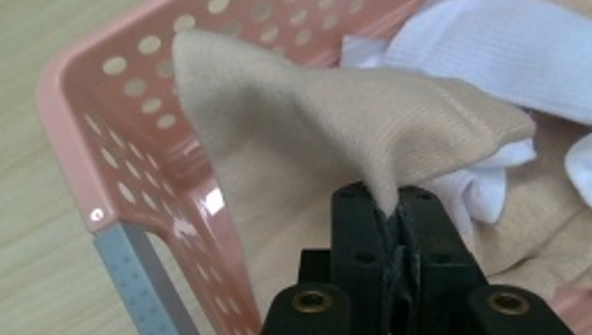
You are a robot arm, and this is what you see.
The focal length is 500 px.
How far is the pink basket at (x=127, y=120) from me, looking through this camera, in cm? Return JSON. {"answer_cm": 21.9}
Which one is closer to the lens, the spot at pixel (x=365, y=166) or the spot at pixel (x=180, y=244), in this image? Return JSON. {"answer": "spot at pixel (x=365, y=166)"}
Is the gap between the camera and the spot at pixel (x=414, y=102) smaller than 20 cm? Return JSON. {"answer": true}
